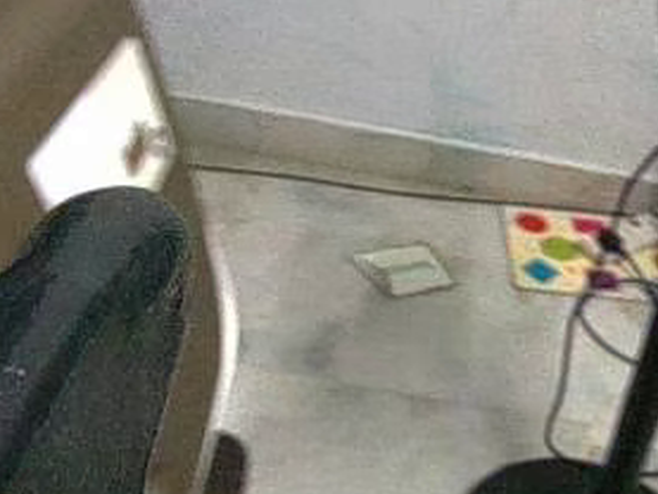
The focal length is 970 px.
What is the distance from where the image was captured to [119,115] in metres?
0.346

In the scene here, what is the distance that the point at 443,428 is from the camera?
1094mm

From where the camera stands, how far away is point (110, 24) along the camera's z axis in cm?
34.9

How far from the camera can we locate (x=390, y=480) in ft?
3.397

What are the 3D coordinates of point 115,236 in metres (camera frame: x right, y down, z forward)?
(-0.019, -0.001, 0.088)

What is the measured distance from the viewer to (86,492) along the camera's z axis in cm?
7.7

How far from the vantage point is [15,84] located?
11.24 inches

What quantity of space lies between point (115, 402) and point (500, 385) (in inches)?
43.35

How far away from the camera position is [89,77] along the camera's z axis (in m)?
0.327

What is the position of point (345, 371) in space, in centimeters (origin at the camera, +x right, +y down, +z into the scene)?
(2.1, 14.7, 115.0)

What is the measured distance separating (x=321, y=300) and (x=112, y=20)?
2.969ft

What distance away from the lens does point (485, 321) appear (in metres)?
1.234

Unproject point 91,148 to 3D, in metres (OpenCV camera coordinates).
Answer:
(-0.077, -0.032, 0.321)

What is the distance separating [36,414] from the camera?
67mm
